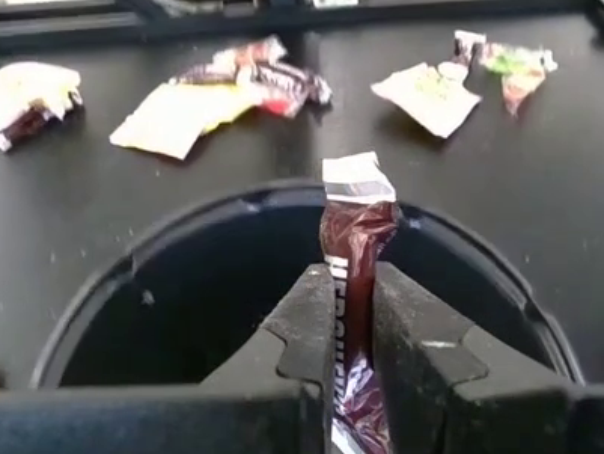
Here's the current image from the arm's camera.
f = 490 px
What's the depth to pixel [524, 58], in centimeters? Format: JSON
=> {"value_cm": 47.0}
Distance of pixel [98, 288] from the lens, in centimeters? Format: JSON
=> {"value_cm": 18.2}
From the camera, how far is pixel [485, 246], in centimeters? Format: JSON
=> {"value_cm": 19.4}
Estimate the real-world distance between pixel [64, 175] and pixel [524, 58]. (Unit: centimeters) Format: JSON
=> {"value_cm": 43.8}
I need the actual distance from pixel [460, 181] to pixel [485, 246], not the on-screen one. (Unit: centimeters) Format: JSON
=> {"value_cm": 21.5}
